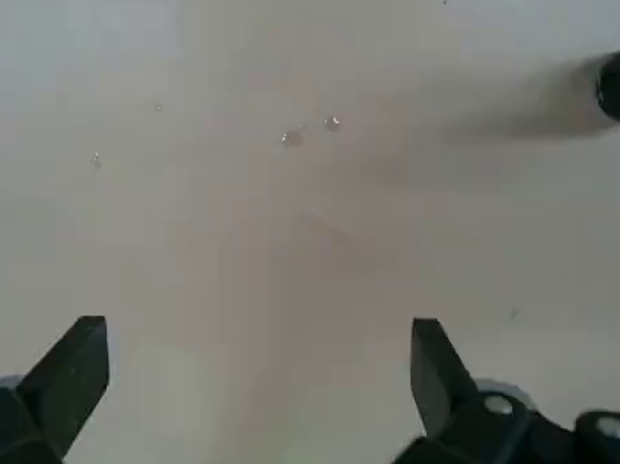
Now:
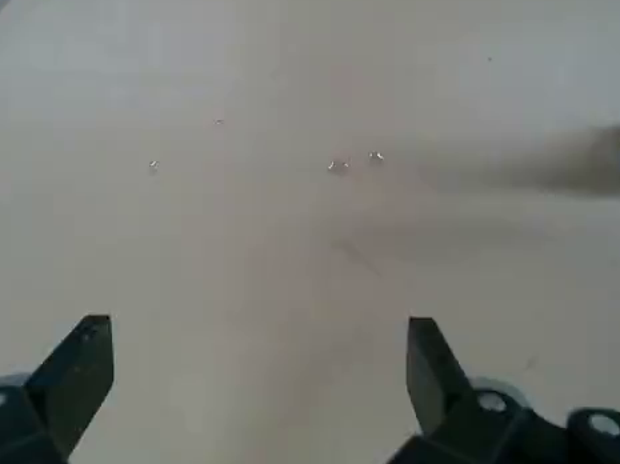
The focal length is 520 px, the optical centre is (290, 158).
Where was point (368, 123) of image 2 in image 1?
[320, 87]
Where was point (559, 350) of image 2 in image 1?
[544, 297]
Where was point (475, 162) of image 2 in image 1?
[439, 115]
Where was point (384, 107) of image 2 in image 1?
[335, 68]
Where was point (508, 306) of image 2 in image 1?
[488, 260]
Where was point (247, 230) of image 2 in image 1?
[206, 214]
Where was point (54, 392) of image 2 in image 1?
on the gripper
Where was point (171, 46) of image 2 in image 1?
[94, 28]
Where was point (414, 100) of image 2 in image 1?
[366, 57]
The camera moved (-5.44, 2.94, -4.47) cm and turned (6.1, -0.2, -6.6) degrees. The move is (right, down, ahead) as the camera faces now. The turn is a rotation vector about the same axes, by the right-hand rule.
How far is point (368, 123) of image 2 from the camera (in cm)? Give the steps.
Match in image 1: (320, 87)
Lens distortion: small
Without the rotation = (320, 87) rotated by (-6.1, 0.2, 6.6) degrees = (326, 147)
Disparity in x = 326 − 368 = -42 px
Pixels from centre = 326 − 290 = 36 px
Depth = (focal length × move right − pixels from centre × move ahead) / disparity = (520 × (-5.44) − 36 × (-4.47)) / (-42) = (-2828.8 − (-160.92)) / (-42) = -2667.88 / (-42) = 63.5 cm
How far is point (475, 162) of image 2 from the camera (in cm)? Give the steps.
Match in image 1: (439, 115)
Lens distortion: small
Without the rotation = (439, 115) rotated by (-6.1, 0.2, 6.6) degrees = (442, 188)
Disparity in x = 442 − 475 = -33 px
Pixels from centre = 442 − 290 = 152 px
Depth = (focal length × move right − pixels from centre × move ahead) / disparity = (520 × (-5.44) − 152 × (-4.47)) / (-33) = (-2828.8 − (-679.44)) / (-33) = -2149.36 / (-33) = 65.1 cm
